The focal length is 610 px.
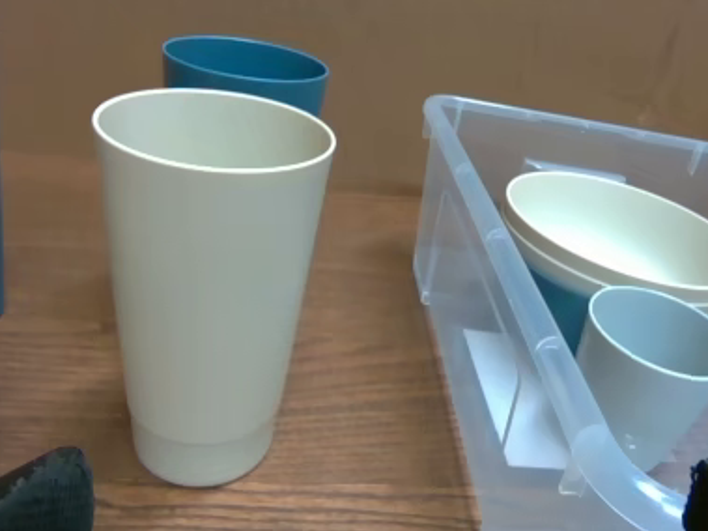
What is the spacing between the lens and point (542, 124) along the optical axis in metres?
0.471

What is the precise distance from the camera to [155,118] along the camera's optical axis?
0.257m

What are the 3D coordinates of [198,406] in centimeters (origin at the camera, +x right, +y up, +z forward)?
(-6.5, -5.9, 25.9)

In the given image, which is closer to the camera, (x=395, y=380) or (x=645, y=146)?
(x=395, y=380)

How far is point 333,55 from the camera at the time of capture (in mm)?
553

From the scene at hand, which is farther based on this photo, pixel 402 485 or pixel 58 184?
pixel 58 184

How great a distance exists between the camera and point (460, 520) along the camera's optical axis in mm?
296

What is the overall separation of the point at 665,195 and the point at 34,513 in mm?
522

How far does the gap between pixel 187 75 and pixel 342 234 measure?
9.80 inches

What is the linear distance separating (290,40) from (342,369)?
0.315 meters

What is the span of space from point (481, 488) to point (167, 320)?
0.574 feet

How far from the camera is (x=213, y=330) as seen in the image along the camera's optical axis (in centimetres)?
23.7

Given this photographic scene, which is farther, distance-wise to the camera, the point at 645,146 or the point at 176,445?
the point at 645,146

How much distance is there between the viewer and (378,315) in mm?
438

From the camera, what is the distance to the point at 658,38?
1.844 feet

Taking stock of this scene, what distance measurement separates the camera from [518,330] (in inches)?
8.60

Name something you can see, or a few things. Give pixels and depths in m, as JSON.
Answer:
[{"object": "cream tumbler", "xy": [210, 290], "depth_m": 0.226}]

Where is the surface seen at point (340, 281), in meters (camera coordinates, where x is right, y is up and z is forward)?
(-0.009, -0.012, 0.471)
